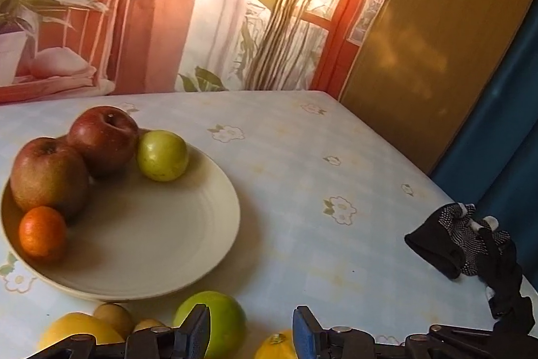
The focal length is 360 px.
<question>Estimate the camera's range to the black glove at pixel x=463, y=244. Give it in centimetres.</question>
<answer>Approximately 36.6 centimetres.</answer>
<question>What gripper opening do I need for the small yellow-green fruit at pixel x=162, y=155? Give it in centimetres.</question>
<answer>Approximately 4.7 centimetres.</answer>
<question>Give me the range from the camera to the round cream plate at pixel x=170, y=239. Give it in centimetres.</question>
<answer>Approximately 27.9 centimetres.</answer>
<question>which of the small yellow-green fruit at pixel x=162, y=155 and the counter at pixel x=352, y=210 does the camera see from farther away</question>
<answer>The counter.</answer>
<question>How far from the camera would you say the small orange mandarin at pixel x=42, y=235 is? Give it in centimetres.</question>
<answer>Approximately 20.7 centimetres.</answer>
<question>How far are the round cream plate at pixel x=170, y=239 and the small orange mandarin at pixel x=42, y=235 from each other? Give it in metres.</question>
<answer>Approximately 0.102 metres.</answer>
